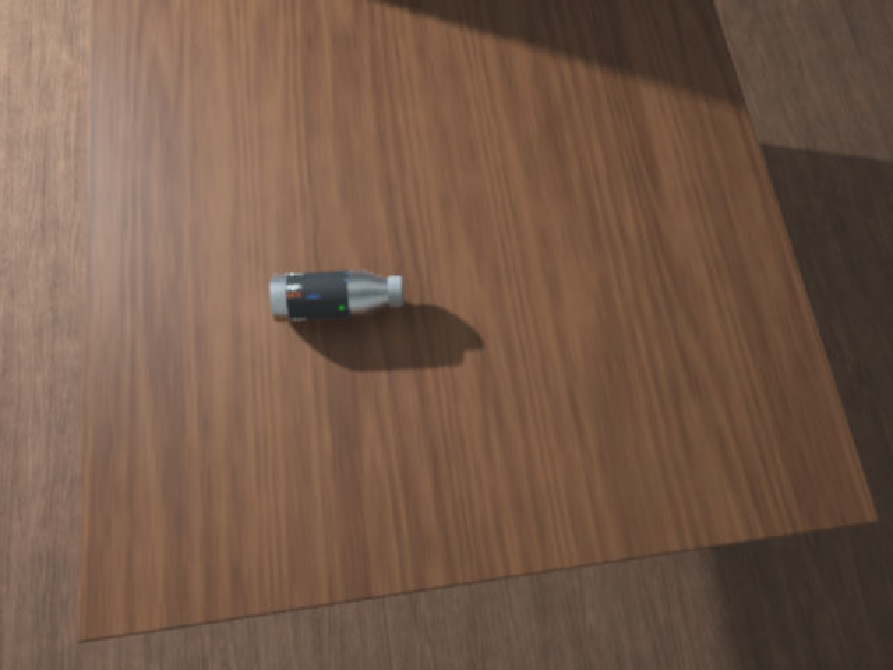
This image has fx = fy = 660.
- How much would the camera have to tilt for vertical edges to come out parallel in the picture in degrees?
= 73
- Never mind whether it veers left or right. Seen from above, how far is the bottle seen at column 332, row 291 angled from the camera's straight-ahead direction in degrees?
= 87
